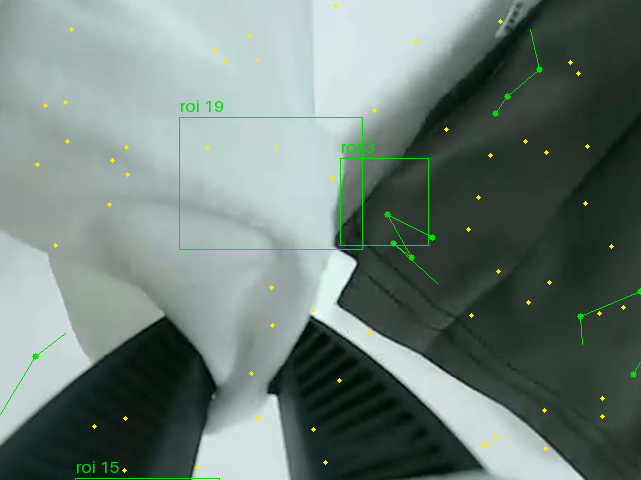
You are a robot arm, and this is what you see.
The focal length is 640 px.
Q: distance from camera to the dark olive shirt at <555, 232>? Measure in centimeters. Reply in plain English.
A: The camera's distance to the dark olive shirt at <555, 232> comes out to 18.2 centimetres.
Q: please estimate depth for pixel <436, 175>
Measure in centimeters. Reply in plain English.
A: The distance from the camera to pixel <436, 175> is 17.5 centimetres.
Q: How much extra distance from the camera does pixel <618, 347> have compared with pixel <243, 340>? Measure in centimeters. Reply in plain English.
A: Relative to the camera, pixel <618, 347> is deeper than pixel <243, 340> by 6.7 centimetres.
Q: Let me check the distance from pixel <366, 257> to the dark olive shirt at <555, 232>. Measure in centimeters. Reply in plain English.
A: Measured point to point, pixel <366, 257> and the dark olive shirt at <555, 232> are 5.3 centimetres apart.
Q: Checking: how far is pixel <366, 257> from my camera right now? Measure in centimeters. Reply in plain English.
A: Pixel <366, 257> sits 17.6 centimetres from the camera.
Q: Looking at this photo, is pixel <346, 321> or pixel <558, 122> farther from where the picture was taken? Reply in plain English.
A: From the camera's viewpoint, the farther of pixel <346, 321> and pixel <558, 122> is pixel <346, 321>.
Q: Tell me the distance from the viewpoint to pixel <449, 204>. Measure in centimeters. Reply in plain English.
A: The camera's distance to pixel <449, 204> comes out to 17.8 centimetres.
